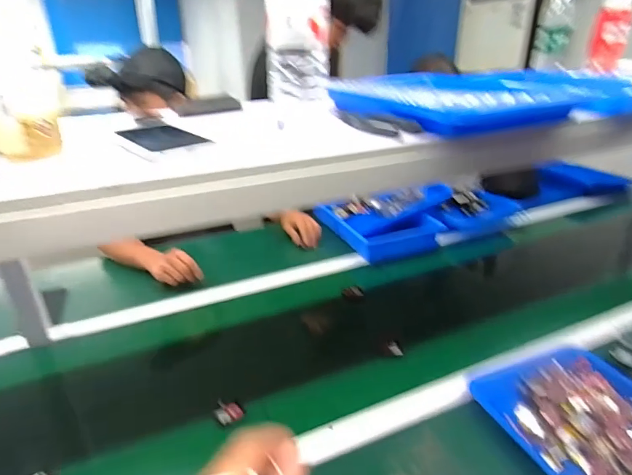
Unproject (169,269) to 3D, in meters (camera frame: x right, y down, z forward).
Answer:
(-0.328, 0.072, 0.910)

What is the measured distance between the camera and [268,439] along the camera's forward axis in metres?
0.34

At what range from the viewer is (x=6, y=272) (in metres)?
0.70

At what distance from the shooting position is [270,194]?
4.467ft

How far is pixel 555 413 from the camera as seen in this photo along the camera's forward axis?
62.2cm

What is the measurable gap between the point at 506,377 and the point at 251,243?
92.6cm

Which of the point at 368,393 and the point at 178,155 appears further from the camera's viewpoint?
the point at 368,393

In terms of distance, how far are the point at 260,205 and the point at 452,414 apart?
0.92 metres

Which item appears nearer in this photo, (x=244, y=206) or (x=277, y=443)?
(x=277, y=443)

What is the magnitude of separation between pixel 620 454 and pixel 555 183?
958 mm

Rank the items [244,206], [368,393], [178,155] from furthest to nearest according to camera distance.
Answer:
[244,206] > [368,393] > [178,155]

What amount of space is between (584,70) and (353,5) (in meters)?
0.63

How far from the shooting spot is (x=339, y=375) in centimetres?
81.1

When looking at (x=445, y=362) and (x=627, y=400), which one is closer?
(x=627, y=400)

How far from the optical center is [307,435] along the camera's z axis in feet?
2.00

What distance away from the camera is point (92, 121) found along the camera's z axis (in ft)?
1.70

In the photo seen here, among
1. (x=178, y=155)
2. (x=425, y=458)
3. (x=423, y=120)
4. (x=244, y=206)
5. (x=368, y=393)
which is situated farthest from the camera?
(x=244, y=206)

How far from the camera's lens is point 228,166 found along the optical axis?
0.43 m

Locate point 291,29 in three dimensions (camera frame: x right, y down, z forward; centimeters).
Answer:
(-2.9, -23.3, 45.8)

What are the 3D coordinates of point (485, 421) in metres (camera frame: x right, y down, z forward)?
(0.242, 0.263, 0.612)

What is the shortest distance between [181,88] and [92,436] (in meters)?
0.88

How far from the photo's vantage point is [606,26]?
95.2cm

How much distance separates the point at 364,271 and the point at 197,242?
0.58m
